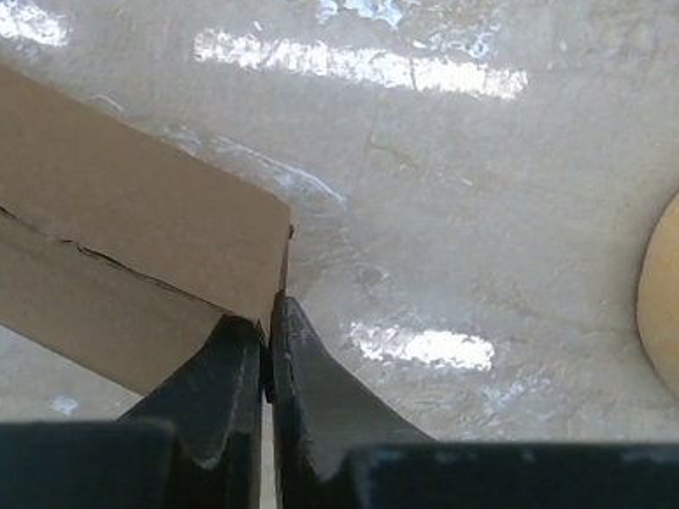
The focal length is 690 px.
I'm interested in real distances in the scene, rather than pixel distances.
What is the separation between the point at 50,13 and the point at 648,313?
233mm

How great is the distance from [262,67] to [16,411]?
15.2 centimetres

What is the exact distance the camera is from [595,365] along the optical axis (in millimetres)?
266

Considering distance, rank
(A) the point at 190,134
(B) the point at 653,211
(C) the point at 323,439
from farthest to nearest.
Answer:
(B) the point at 653,211 > (A) the point at 190,134 > (C) the point at 323,439

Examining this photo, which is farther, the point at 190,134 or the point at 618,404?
the point at 618,404

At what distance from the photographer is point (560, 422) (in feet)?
0.877

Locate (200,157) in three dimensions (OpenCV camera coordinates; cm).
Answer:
(-4.9, -3.4, 23.8)

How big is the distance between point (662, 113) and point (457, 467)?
253 millimetres

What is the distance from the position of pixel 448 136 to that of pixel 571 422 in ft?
0.382

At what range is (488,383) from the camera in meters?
0.262

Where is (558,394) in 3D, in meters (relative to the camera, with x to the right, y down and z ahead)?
(0.081, 0.051, 0.266)

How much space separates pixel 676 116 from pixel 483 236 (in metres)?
0.081

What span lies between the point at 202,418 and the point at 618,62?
22.2cm

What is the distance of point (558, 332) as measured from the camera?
0.860ft

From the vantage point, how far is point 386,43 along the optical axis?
239 mm

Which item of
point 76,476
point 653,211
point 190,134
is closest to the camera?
point 76,476

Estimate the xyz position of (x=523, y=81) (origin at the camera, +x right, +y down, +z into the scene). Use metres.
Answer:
(0.064, -0.061, 0.247)

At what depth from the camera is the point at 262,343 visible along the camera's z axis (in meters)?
0.115

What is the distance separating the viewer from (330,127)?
24.2 cm

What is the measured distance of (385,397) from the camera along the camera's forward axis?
258 mm

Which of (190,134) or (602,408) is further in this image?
(602,408)

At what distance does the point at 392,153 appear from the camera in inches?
9.66

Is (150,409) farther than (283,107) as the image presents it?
No
